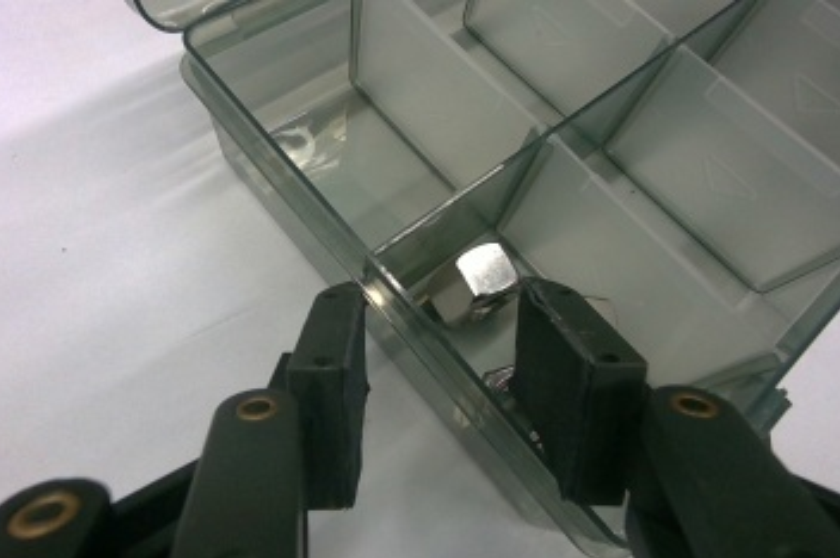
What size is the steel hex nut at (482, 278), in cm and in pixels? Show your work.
True size: about 2.0 cm
Edges: (437, 309), (509, 261)
Apparent size = sqrt((509 - 437)^2 + (309 - 261)^2) = 87 px
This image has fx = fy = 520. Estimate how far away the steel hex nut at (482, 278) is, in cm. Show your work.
Depth = focal length * true size / apparent size = 520 * 2.0 / 87 = 12.0 cm
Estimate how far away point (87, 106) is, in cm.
14.7
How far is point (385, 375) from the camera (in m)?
0.128
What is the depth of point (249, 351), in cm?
12.6
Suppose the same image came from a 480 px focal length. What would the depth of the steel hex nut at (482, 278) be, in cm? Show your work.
Depth = focal length * true size / apparent size = 480 * 2.0 / 87 = 11.0 cm
